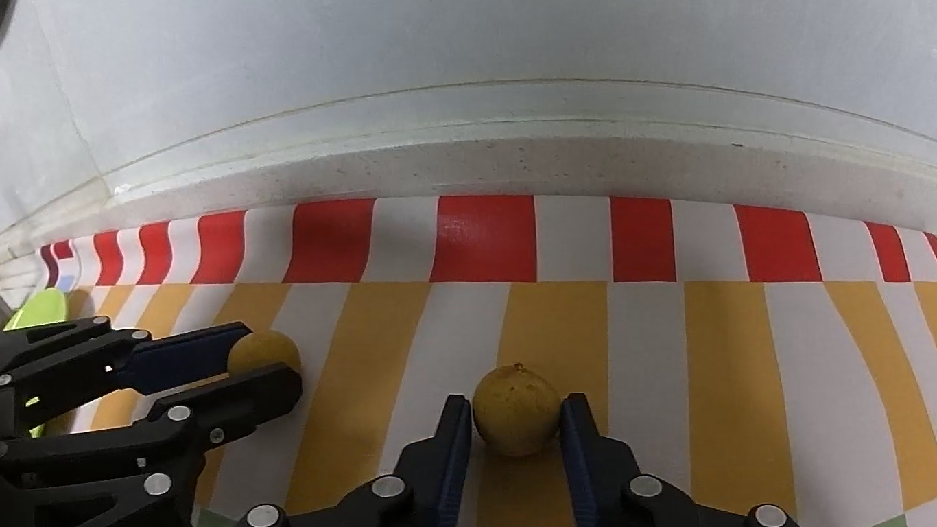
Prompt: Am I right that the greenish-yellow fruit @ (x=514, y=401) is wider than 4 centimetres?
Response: no

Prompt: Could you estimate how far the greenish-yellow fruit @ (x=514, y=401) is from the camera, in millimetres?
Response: 113 millimetres

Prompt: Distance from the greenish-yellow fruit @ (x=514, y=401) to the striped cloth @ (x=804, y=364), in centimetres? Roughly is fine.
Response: 11 centimetres

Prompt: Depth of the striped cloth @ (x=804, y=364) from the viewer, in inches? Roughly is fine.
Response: 5 inches

